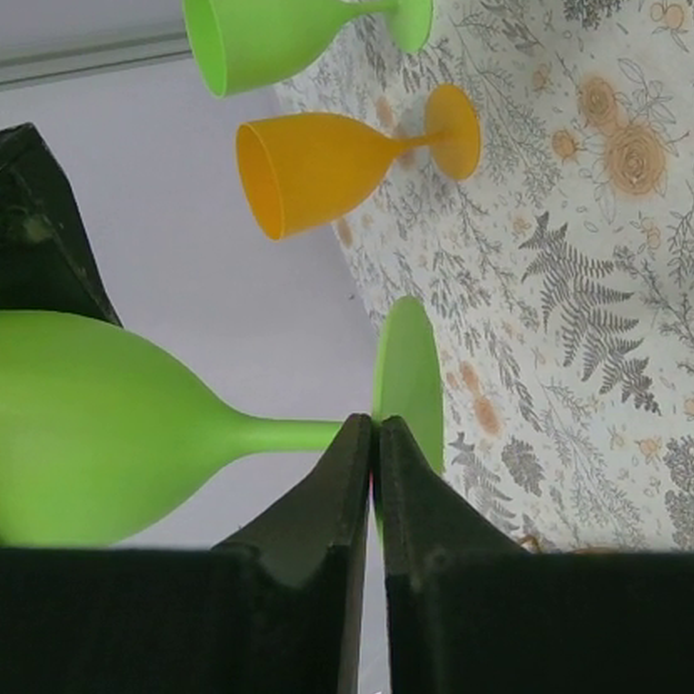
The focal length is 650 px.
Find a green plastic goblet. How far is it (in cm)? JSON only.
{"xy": [261, 22], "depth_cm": 42.9}
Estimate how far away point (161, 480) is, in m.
0.178
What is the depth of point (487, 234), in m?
0.527
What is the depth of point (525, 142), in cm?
44.9
